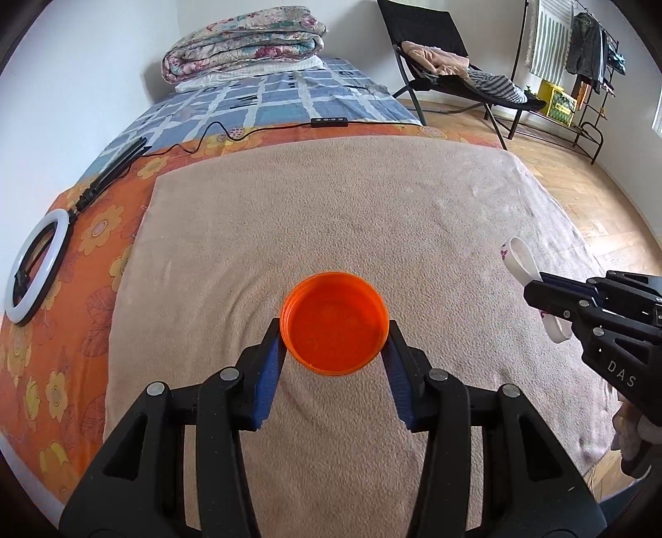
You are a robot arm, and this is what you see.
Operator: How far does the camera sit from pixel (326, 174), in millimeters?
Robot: From the lens, pixel (326, 174) is about 296 mm away.
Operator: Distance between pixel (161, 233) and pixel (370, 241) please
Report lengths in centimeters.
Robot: Between pixel (161, 233) and pixel (370, 241), the distance is 22.8 cm.
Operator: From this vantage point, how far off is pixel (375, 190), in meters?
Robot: Seen from the camera, pixel (375, 190) lies at a depth of 0.283 m.
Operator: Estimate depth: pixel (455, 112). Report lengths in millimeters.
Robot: In camera coordinates, pixel (455, 112) has a depth of 1299 mm.
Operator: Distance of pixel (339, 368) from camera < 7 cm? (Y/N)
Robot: N
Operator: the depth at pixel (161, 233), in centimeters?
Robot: The distance from the camera to pixel (161, 233) is 24.0 cm.
